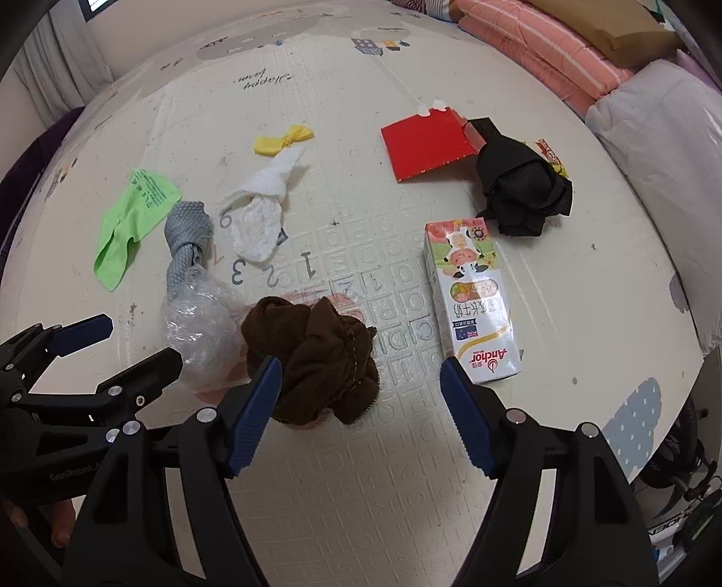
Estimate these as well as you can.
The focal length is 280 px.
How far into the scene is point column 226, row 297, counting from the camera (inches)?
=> 8 inches.
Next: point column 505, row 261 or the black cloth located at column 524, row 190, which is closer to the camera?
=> The black cloth located at column 524, row 190.
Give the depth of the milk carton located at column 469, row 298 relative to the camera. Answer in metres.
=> 0.18 metres.
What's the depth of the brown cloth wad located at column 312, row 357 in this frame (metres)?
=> 0.14 metres.
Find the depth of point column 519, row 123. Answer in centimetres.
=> 32 centimetres.
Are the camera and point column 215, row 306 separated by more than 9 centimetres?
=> Yes.
